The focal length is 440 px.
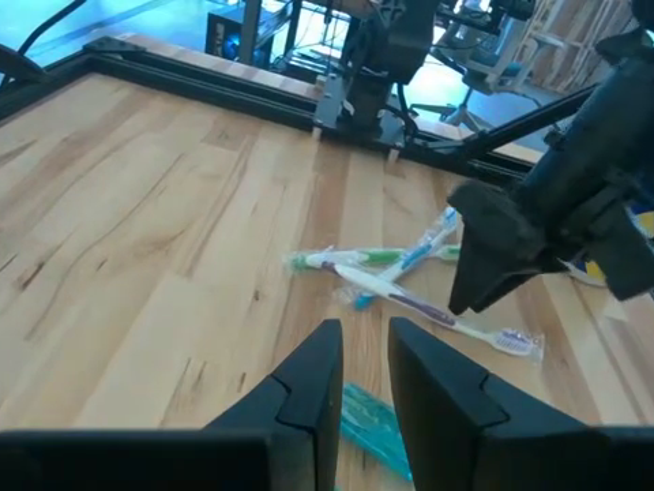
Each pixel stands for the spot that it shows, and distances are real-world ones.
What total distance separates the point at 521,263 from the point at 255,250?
0.213m

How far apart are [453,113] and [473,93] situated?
24.4cm

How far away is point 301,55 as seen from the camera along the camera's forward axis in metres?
2.697

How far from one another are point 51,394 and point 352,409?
0.570 ft

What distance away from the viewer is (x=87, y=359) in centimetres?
26.8

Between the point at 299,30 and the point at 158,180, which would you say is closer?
the point at 158,180

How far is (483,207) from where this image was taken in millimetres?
259

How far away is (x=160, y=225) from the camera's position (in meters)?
0.379

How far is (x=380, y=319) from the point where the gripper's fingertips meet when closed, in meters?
0.253

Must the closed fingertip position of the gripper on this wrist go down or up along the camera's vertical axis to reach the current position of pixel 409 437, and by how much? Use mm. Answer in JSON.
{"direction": "down", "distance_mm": 18}

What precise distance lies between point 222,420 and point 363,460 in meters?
0.230

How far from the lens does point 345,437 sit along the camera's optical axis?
269 millimetres

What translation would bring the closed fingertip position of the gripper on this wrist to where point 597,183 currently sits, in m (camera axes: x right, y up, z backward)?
(0.156, 0.058, -0.161)

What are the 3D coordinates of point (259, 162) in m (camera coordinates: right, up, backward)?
(-0.076, 0.093, -0.502)

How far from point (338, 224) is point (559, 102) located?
1.112 ft

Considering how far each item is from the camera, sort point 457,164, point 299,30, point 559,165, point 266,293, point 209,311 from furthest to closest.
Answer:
point 299,30
point 457,164
point 266,293
point 209,311
point 559,165

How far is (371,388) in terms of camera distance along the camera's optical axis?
30.3cm

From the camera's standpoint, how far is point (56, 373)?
0.257 meters

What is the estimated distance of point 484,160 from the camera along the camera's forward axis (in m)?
0.624

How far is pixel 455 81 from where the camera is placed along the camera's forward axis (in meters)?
3.148

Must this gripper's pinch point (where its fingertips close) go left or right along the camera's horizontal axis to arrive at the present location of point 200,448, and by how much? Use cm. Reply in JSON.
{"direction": "left", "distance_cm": 2.0}

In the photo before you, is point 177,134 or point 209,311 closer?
point 209,311

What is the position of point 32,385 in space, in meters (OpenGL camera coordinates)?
(-0.167, -0.079, -0.247)

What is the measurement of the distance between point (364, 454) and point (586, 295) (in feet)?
1.077

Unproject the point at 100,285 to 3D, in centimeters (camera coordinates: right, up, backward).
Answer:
(-16.2, -2.9, -31.4)

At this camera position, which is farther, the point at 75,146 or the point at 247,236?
the point at 75,146

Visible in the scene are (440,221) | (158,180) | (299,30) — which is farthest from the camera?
(299,30)
